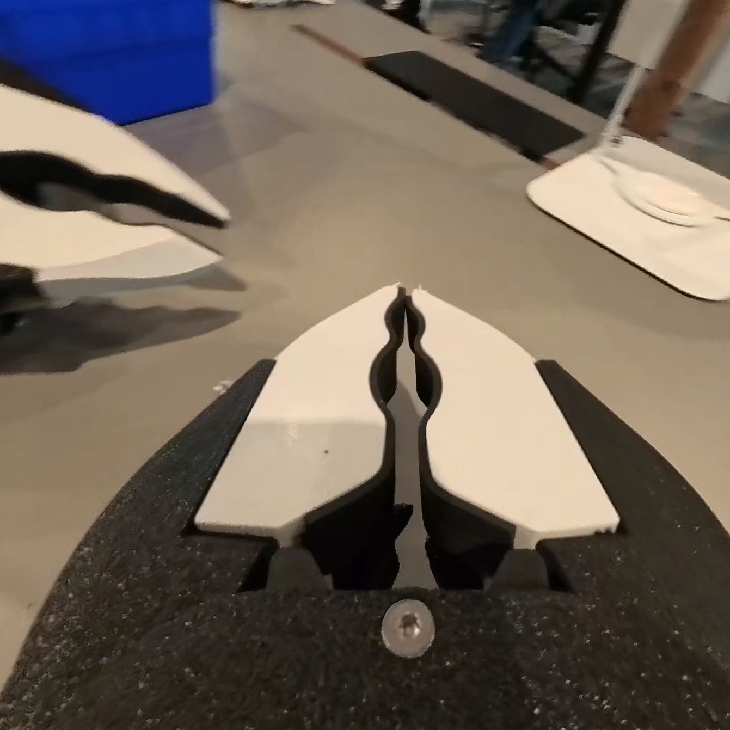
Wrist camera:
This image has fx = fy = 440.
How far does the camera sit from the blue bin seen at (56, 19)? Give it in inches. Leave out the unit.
10.4
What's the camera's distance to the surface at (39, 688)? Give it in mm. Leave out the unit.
54
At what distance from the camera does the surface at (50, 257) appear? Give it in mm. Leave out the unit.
144
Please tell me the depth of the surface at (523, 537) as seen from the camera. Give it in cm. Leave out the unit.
6.3
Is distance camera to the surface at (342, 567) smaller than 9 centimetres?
no
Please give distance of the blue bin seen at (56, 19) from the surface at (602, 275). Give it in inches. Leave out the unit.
14.9
